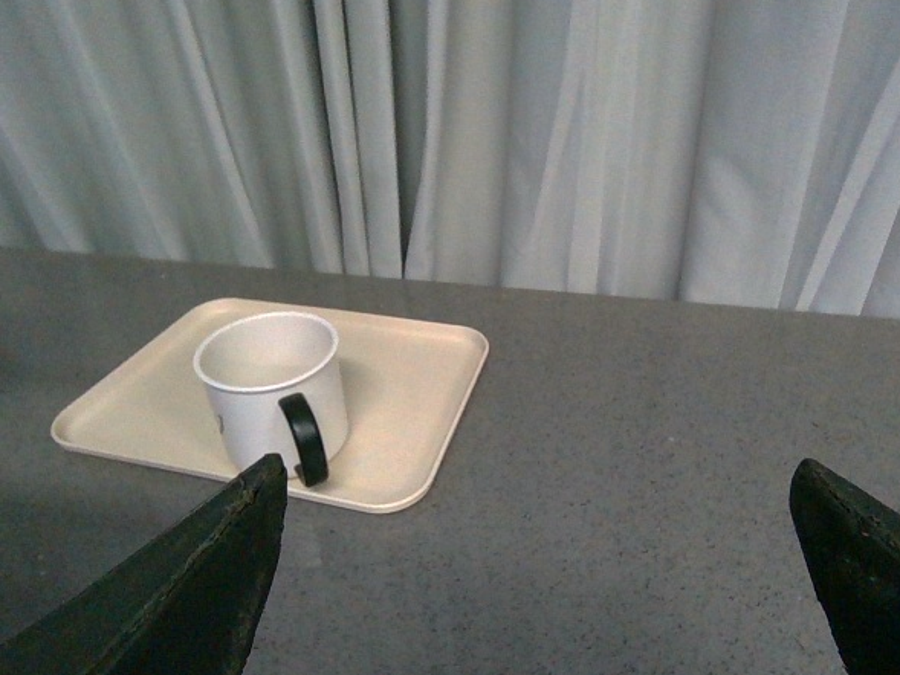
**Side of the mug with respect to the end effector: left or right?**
left

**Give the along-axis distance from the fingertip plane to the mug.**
0.312 meters

